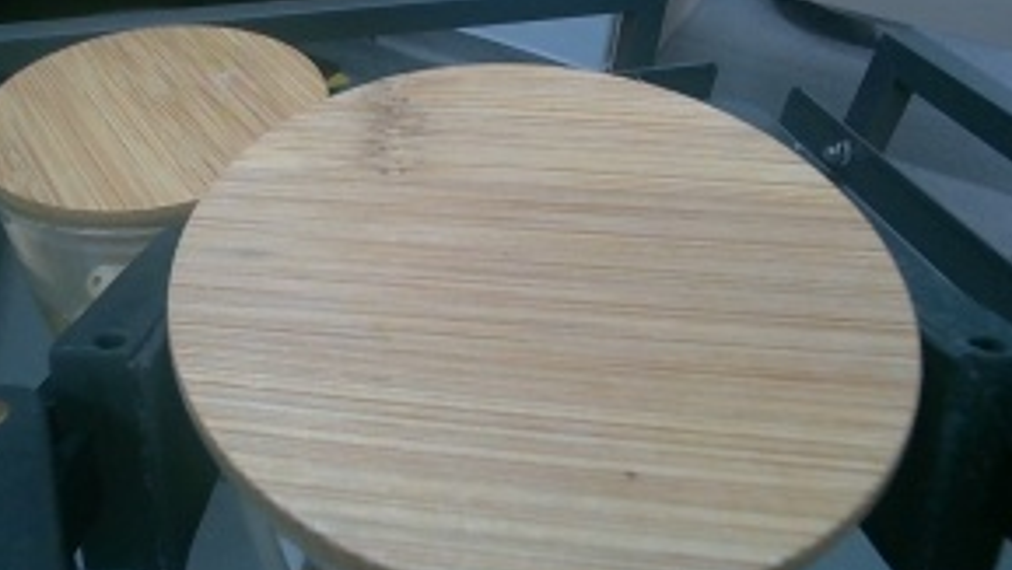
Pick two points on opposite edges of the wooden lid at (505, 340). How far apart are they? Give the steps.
Physical size ≈ 6.5 cm
Endpoints: (173, 340), (915, 340)
Size in pixels = 915 - 173 = 742 px
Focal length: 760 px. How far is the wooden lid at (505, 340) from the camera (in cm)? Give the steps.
Distance from the camera = focal length × physical size / size in pixels = 760 × 6.5 / 742 = 6.7 cm
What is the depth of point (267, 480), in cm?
5.6
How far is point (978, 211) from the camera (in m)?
1.393
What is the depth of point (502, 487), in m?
0.056
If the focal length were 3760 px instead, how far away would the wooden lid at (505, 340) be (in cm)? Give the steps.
Distance from the camera = focal length × physical size / size in pixels = 3760 × 6.5 / 742 = 32.9 cm
